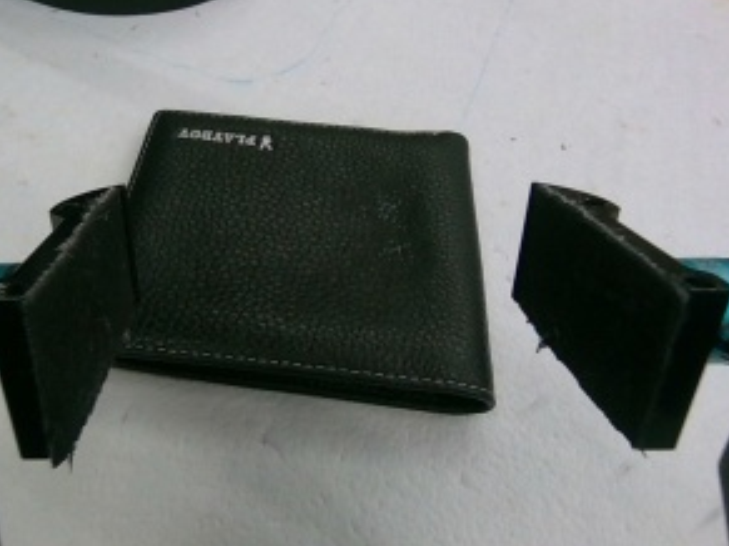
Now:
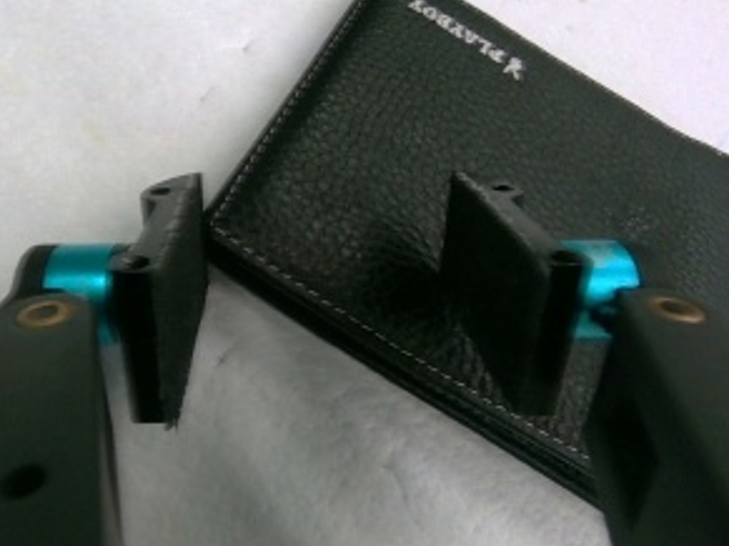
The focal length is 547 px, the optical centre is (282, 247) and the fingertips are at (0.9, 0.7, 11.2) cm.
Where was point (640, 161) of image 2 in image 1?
[376, 164]
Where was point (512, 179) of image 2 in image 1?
[285, 216]
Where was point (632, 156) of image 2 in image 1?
[370, 163]
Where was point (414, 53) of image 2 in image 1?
[191, 166]
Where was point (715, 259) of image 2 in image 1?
[447, 207]
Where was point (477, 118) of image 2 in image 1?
[249, 189]
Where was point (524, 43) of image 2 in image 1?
[269, 123]
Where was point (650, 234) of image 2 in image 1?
[398, 210]
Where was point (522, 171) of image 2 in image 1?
[291, 208]
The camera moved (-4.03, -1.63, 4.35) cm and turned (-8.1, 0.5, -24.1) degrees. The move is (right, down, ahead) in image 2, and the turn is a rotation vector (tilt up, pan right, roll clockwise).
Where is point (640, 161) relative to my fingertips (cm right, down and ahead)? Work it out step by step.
Same point in image 1: (376, 164)
Lens distortion: small
With the camera's turn undone = (376, 164) rotated by (8.1, -0.5, 24.1) degrees = (416, 132)
Parallax in x = 416 - 640 = -224 px
Pixels from centre = 416 - 282 = 134 px
Depth = (focal length * move right - pixels from centre * move ahead) / parallax = (547 * (-4.03) - 134 * 4.35) / (-224) = (-2204.41 - 582.9) / (-224) = -2787.31 / (-224) = 12.4 cm
Right of the camera = (x - centre x) * depth / focal length = (640 - 282) * 12.4 / 547 = 8.1 cm
Down from the camera = (y - centre y) * depth / focal length = (161 - 247) * 12.4 / 547 = -1.9 cm
From the fingertips = (right, down, depth) - fingertips = (8.1, -1.9, 12.4) - (0.9, 0.7, 11.2) = (7.2, -2.6, 1.2) cm
Between the fingers? no
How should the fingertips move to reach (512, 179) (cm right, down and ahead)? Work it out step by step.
Same point in image 1: (285, 216)
Lens distortion: small
With the camera's turn undone = (285, 216) rotated by (8.1, -0.5, 24.1) degrees = (309, 143)
Parallax in x = 309 - 512 = -203 px
Pixels from centre = 309 - 282 = 27 px
Depth = (focal length * move right - pixels from centre * move ahead) / parallax = (547 * (-4.03) - 27 * 4.35) / (-203) = (-2204.41 - 117.45) / (-203) = -2321.86 / (-203) = 11.4 cm
Right of the camera = (x - centre x) * depth / focal length = (512 - 282) * 11.4 / 547 = 4.8 cm
Down from the camera = (y - centre y) * depth / focal length = (179 - 247) * 11.4 / 547 = -1.4 cm
From the fingertips = (right, down, depth) - fingertips = (4.8, -1.4, 11.4) - (0.9, 0.7, 11.2) = (3.9, -2.1, 0.2) cm
Between the fingers? no
